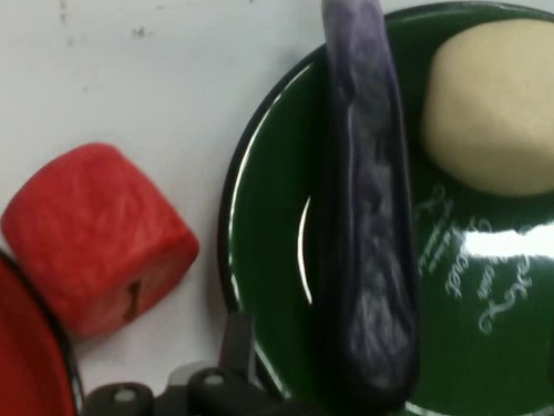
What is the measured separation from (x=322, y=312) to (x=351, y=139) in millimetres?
69

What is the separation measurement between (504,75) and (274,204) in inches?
4.28

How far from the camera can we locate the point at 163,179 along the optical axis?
0.320 metres

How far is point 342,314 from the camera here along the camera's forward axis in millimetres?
246

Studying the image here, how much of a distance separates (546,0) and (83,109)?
24.3 cm

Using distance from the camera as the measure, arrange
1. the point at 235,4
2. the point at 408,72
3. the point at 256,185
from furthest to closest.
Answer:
the point at 235,4
the point at 408,72
the point at 256,185

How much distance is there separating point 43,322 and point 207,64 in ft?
0.494

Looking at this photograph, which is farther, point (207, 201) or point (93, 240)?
point (207, 201)

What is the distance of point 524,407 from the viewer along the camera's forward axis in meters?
0.274

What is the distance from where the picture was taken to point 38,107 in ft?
1.106

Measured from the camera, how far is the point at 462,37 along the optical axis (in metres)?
0.277

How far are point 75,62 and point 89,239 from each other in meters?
0.132

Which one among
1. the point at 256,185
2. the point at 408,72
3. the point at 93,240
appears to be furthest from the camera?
the point at 408,72

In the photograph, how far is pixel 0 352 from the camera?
28.1 centimetres

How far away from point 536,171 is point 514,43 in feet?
0.169

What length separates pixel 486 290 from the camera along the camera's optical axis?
0.951ft

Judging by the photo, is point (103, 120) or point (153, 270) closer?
point (153, 270)

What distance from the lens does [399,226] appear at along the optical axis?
25.0cm

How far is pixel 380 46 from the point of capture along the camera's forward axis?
0.267 metres

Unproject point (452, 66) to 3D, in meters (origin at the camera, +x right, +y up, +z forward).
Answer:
(0.071, 0.057, 0.270)

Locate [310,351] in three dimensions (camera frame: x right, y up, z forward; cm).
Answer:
(1.4, -5.9, 27.7)

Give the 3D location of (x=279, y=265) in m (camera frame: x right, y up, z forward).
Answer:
(0.001, -0.025, 0.289)

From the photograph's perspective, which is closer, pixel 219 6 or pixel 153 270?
pixel 153 270
